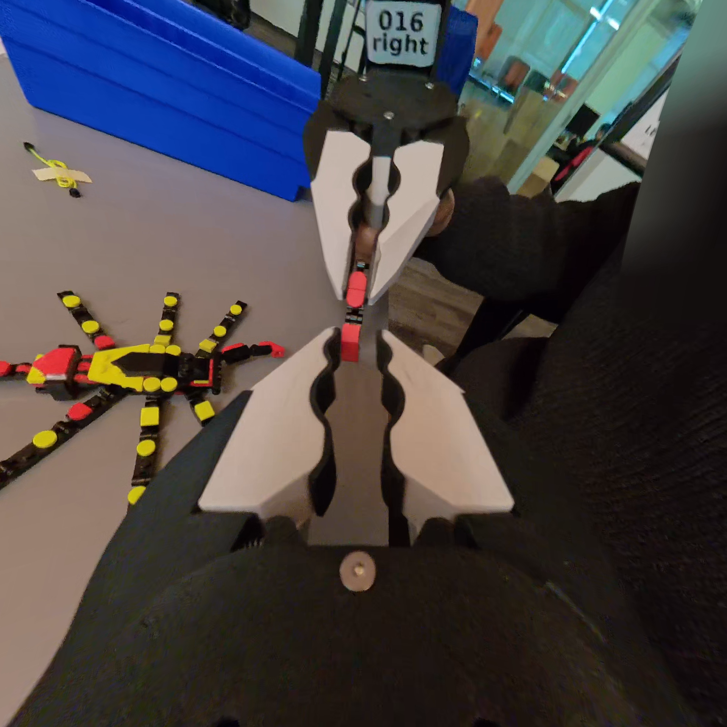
Q: Estimate the distance from the camera to the spot at pixel [275, 407]. No need to be exact. Say it as you would aloud.
A: Nine centimetres
Q: Where along the depth axis is the spot at pixel [375, 588], counting from the camera? No need to be exact. Say it as you would aloud.
A: Five centimetres
Q: What's the depth to the spot at pixel [660, 553]? No need to be exact. Say it as you would aloud.
A: Fourteen centimetres
Q: What is the distance between the camera and the spot at pixel [329, 85]? No need to be exact. Say it as you would aloud.
A: Three hundred twenty-four centimetres
